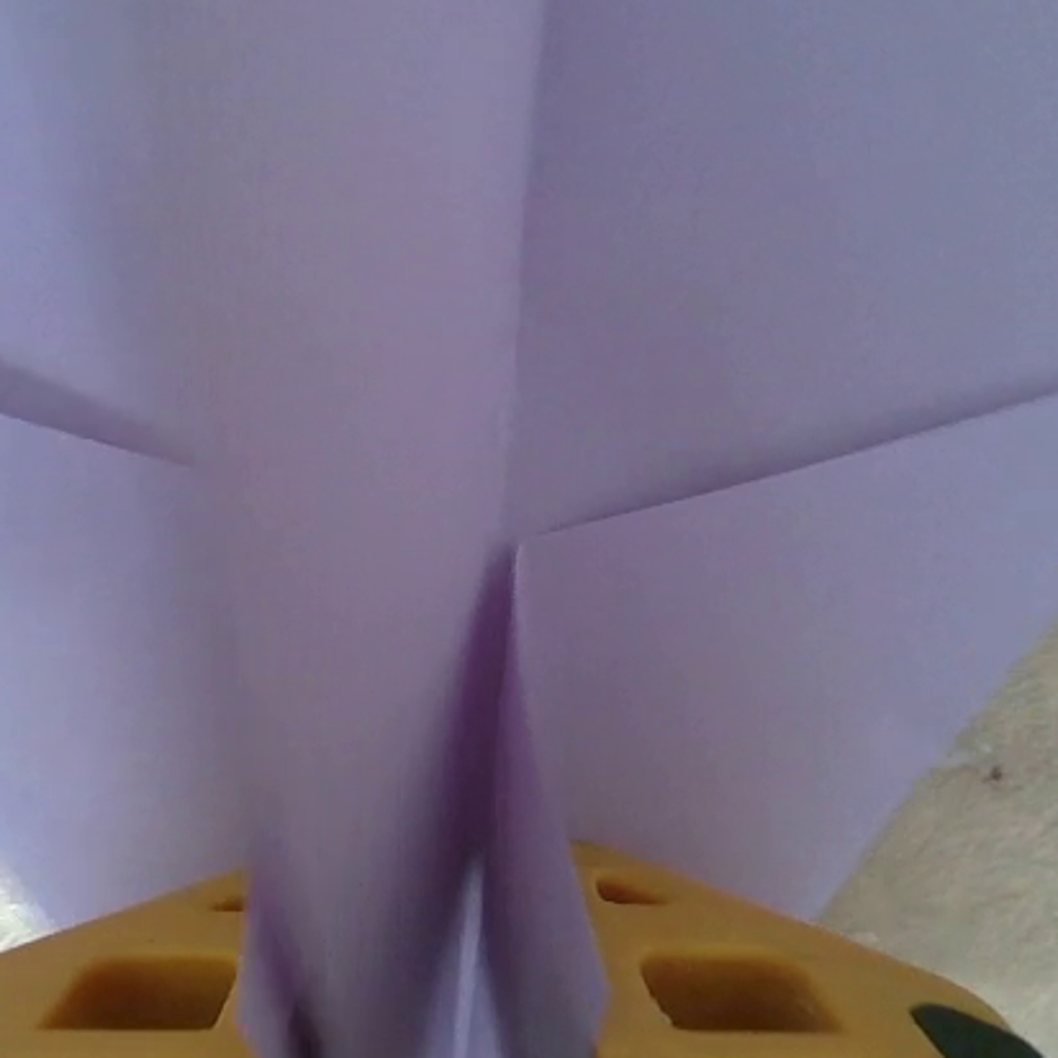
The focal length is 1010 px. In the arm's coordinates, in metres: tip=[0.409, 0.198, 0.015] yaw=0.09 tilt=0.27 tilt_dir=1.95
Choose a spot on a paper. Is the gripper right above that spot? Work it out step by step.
Paper: at (142, 306)
Spot straight below the gripper: (444, 881)
Error right in the image ≈ -0.026 m
Error up in the image ≈ 0.053 m
Image right, in the arm's axes = (cos(yaw), sin(yaw)) = (cos(0.09), sin(0.09)) = (0.996, 0.090)
Image up, in the arm's axes = (-sin(yaw), cos(yaw)) = (-0.090, 0.996)
Move = error right × image right + error up × image up = -0.026 × (0.996, 0.090) + 0.053 × (-0.090, 0.996) = (-0.031, 0.050) m
Target = tip + move = (0.409, 0.198) + (-0.031, 0.050) = (0.378, 0.248) m
Distance to move = √((-0.031)² + 0.050²) = 0.059 m
Lined up (within 0.02 m)? 0.059 ≥ 0.02, so no
